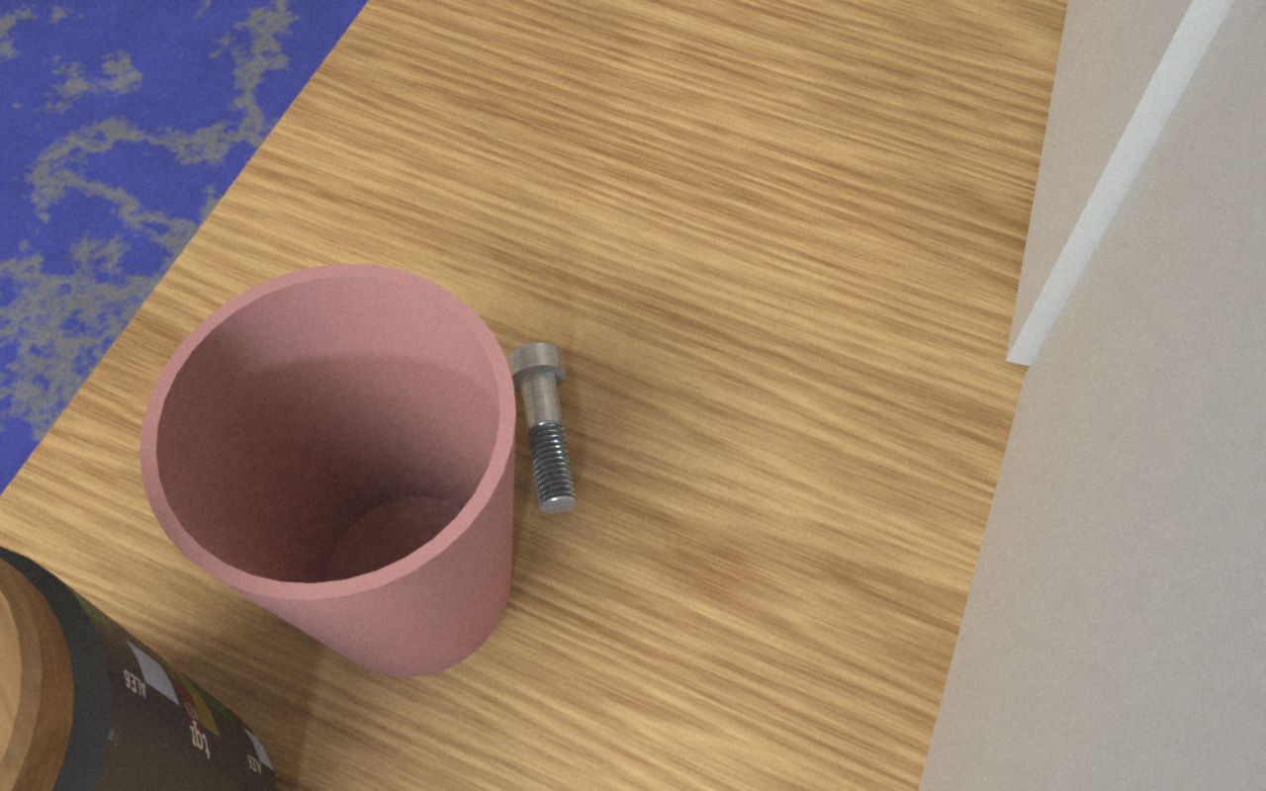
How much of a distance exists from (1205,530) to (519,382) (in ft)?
0.70

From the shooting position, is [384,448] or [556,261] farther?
[556,261]

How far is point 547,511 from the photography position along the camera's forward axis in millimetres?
313

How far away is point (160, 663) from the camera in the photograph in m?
0.23

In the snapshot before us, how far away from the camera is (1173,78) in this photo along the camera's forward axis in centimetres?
23.4

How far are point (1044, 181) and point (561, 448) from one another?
0.514 feet

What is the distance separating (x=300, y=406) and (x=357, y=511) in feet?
0.16

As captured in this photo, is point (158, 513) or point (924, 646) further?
point (924, 646)

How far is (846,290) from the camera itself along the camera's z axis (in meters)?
0.35

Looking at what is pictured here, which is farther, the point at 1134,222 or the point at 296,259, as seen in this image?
the point at 296,259

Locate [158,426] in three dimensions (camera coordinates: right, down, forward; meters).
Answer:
(-0.089, 0.006, 0.229)

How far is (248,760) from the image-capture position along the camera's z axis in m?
0.26

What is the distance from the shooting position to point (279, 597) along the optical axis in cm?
21.3

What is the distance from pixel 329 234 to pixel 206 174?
1005 millimetres

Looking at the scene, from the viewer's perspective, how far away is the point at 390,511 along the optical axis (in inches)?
12.40

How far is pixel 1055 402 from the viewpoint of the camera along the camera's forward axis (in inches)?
10.50

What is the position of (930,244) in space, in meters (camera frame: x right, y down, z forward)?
(0.087, -0.044, 0.356)
